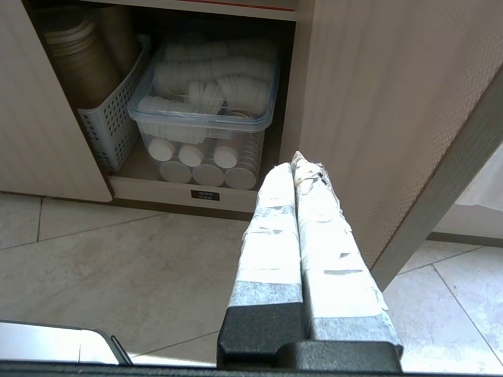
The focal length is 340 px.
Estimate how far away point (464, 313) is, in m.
0.758
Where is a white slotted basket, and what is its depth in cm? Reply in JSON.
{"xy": [111, 130], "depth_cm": 77.6}
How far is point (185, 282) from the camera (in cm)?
76.2
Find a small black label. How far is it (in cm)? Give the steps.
Position in the image: (207, 195)
Edges: (191, 193), (219, 196)
Span in pixels = sqrt((219 - 191)^2 + (196 - 193)^2) = 28 px
Physical span: about 6.8 cm
Distance from the camera = focal length * physical span / span in pixels = 340 * 6.8 / 28 = 82.6 cm
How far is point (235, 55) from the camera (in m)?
0.840
